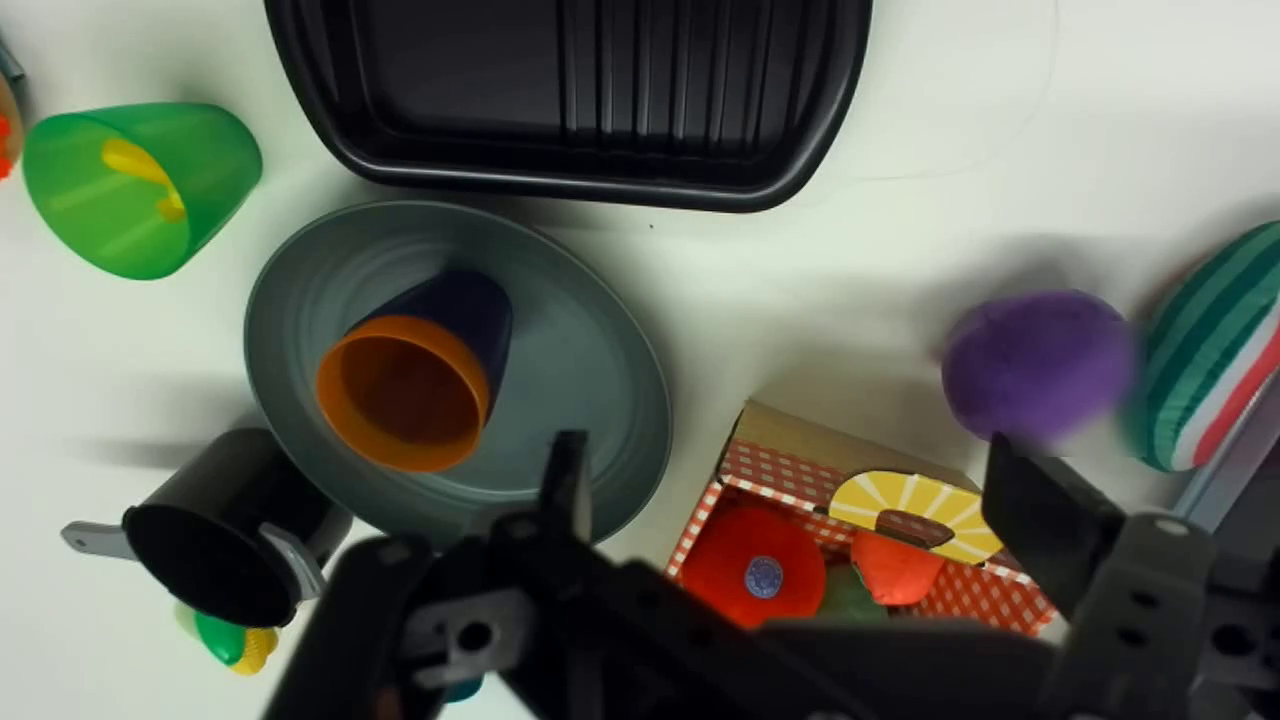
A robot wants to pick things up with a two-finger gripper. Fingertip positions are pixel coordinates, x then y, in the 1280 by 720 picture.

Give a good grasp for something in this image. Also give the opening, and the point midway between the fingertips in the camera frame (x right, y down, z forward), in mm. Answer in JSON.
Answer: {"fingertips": [[82, 90], [213, 261]], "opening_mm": 90, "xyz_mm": [-237, -87, 354]}

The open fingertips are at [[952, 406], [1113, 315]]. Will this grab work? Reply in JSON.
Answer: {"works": false, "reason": "blocked"}

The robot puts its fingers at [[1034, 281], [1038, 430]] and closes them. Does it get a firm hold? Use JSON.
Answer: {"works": true}

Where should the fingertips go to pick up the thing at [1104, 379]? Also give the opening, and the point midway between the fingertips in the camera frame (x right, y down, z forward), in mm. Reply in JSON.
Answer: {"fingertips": [[1019, 291], [1037, 428]], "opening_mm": 81, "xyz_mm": [184, 1, 350]}

